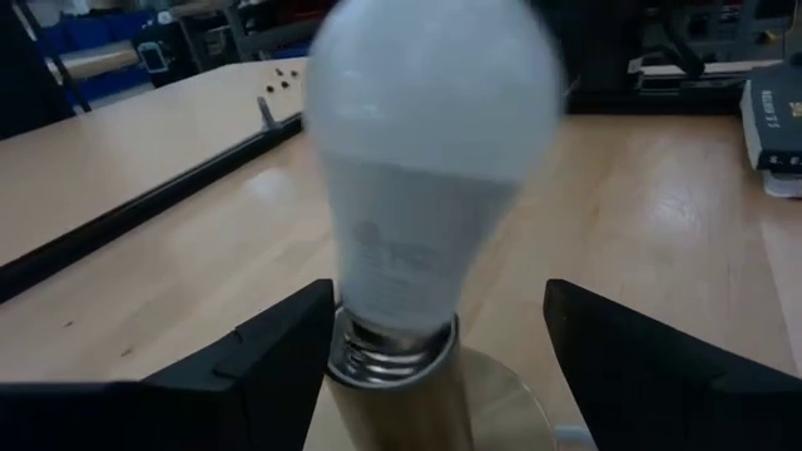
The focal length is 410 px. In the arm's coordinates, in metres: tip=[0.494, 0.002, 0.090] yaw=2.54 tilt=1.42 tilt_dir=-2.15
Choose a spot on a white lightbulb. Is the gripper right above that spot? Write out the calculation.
White lightbulb: pixel (426, 149)
Where the gripper would land: (441, 297)
Gap right in the picture ≈ 0.000 m
Gap up in the picture ≈ -0.014 m, after correcting for the viewing angle (in raw pixels, the point is above the landing spot)
Picture right, in the arm's axes = (cos(yaw), sin(yaw)) = (cos(2.54), sin(2.54)) = (-0.824, 0.566)
Picture up, in the arm's axes = (-sin(yaw), cos(yaw)) = (-0.566, -0.824)
Move = gap right * picture right + gap up * picture up = 0.000 * (-0.824, 0.566) + (-0.014) * (-0.566, -0.824) = (0.008, 0.012) m
Goal = tip + move = (0.494, 0.002) + (0.008, 0.012) = (0.502, 0.014) m
Length of the move = sqrt(0.008^2 + 0.012^2) = 0.014 m
Lined up (within 0.02 m)? 0.014 < 0.02, so yes
